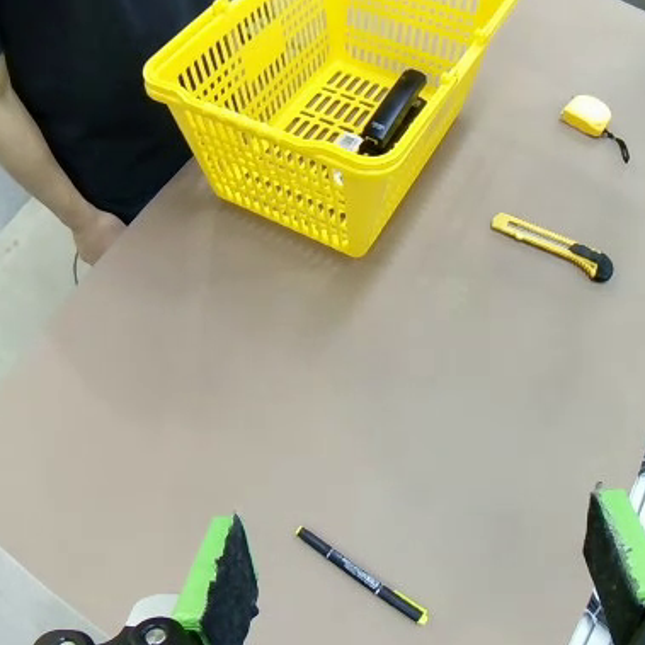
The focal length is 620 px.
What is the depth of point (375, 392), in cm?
57.5
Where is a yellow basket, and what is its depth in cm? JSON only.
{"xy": [285, 67], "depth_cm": 68.4}
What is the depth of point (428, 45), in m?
0.708
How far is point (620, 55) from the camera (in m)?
0.858
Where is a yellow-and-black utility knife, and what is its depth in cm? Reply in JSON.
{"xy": [579, 254], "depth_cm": 65.0}
